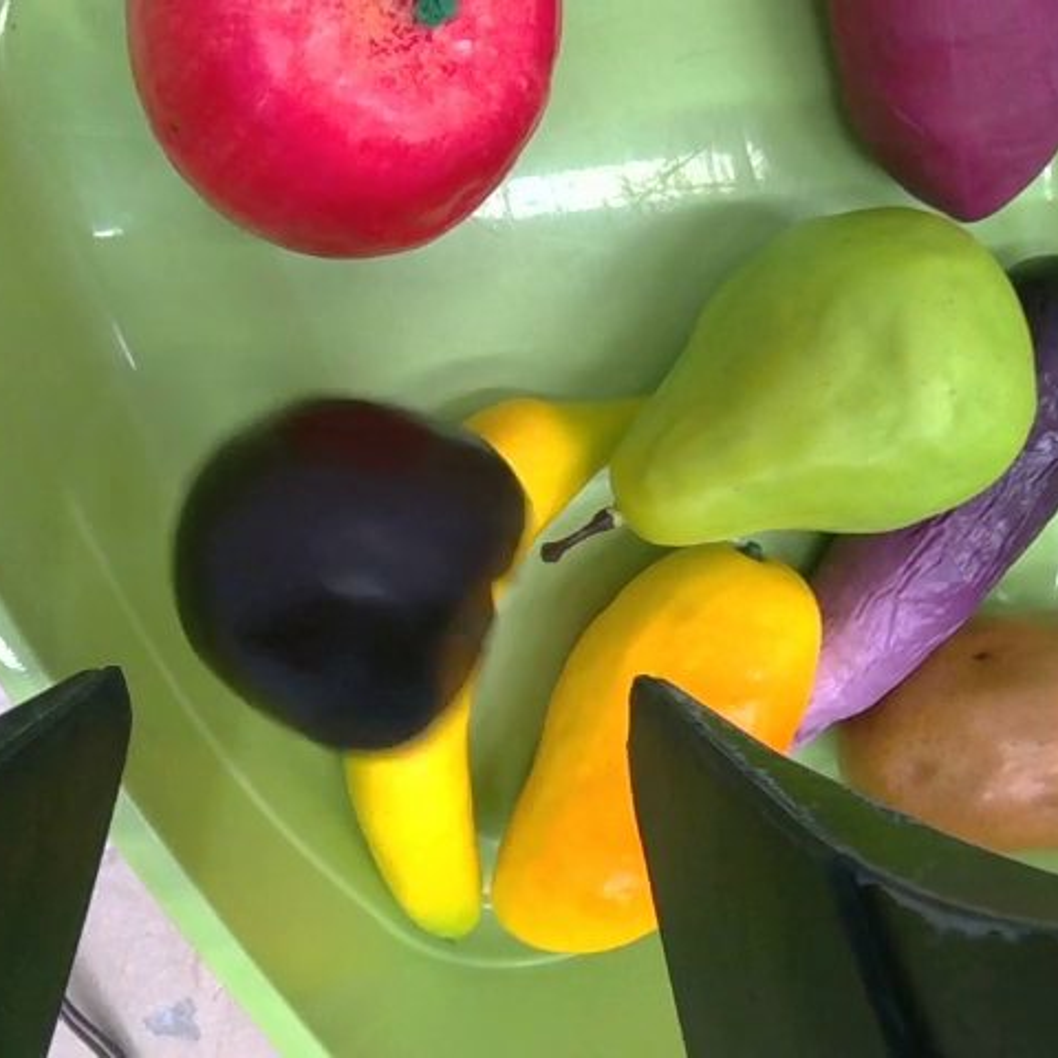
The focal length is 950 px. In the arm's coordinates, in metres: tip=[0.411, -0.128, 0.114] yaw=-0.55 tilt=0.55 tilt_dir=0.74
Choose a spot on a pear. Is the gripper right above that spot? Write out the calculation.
Pear: at (834, 417)
Spot straight below the gripper: (366, 659)
Gap right in the picture ≈ 0.095 m
Gap up in the picture ≈ 0.034 m
Picture right, in the arm's axes = (cos(yaw), sin(yaw)) = (cos(-0.55), sin(-0.55)) = (0.853, -0.523)
Picture up, in the arm's axes = (-sin(yaw), cos(yaw)) = (0.523, 0.853)
Move = gap right × picture right + gap up × picture up = 0.095 × (0.853, -0.523) + 0.034 × (0.523, 0.853) = (0.099, -0.021) m
Target = tip + move = (0.411, -0.128) + (0.099, -0.021) = (0.510, -0.149) m
Length of the move = √(0.099² + (-0.021)²) = 0.101 m
Lined up (within 0.02 m)? 0.101 ≥ 0.02, so no
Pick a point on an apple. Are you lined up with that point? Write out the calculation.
Apple: at (342, 111)
Spot straight below the gripper: (366, 659)
Gap right in the picture ≈ -0.001 m
Gap up in the picture ≈ 0.085 m
Picture right, in the arm's axes = (cos(yaw), sin(yaw)) = (cos(-0.55), sin(-0.55)) = (0.853, -0.523)
Picture up, in the arm's axes = (-sin(yaw), cos(yaw)) = (0.523, 0.853)
Move = gap right × picture right + gap up × picture up = -0.001 × (0.853, -0.523) + 0.085 × (0.523, 0.853) = (0.044, 0.073) m
Target = tip + move = (0.411, -0.128) + (0.044, 0.073) = (0.455, -0.055) m
Length of the move = √(0.044² + 0.073²) = 0.085 m
Lined up (within 0.02 m)? 0.085 ≥ 0.02, so no
